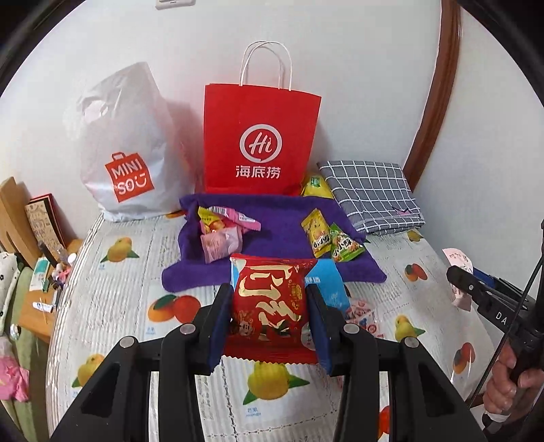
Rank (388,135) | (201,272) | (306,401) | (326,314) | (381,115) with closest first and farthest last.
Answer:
(326,314), (306,401), (201,272), (381,115), (388,135)

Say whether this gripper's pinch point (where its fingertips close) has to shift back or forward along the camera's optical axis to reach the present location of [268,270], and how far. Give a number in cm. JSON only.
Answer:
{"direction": "back", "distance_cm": 2.2}

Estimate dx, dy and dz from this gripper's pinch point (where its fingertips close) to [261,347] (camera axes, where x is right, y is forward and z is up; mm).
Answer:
(-3, -37, -21)

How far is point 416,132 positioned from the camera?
532 mm

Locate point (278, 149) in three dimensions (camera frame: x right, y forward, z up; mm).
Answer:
(22, 401, 176)

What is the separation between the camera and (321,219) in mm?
383

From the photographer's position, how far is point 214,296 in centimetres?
30.1

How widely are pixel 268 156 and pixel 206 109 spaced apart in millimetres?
157

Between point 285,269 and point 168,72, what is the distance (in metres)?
0.479

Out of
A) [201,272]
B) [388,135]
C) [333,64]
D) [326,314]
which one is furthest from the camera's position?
[388,135]

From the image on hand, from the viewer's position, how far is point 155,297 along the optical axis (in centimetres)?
27.8

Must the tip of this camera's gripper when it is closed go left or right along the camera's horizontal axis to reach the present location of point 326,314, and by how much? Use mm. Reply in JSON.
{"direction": "right", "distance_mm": 26}

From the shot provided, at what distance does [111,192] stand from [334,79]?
0.576 m

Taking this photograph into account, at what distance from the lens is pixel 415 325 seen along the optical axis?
0.944 feet

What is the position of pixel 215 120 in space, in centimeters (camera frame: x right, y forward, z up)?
(-9.6, 33.5, 21.3)

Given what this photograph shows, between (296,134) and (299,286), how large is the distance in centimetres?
36.5

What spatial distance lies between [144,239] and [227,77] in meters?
0.387

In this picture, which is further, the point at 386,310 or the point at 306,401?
the point at 386,310

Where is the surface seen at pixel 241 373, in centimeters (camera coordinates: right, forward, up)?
(-3.3, 21.9, -17.1)

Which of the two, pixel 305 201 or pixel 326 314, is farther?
pixel 305 201

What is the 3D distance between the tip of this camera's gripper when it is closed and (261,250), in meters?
0.252

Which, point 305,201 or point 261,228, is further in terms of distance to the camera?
point 305,201

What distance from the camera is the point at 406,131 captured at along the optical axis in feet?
1.732

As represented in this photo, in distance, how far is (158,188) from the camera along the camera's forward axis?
362mm

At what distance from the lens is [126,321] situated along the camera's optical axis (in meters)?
0.237

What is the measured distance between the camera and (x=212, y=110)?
12.62 inches

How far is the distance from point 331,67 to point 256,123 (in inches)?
10.53
